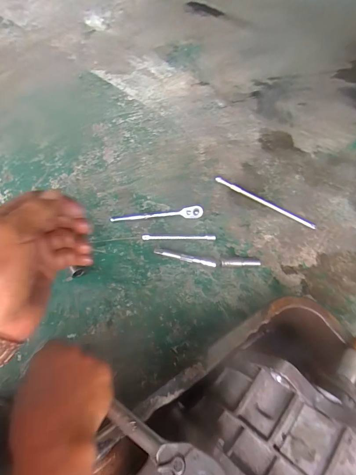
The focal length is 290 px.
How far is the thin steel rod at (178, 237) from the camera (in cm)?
61.3
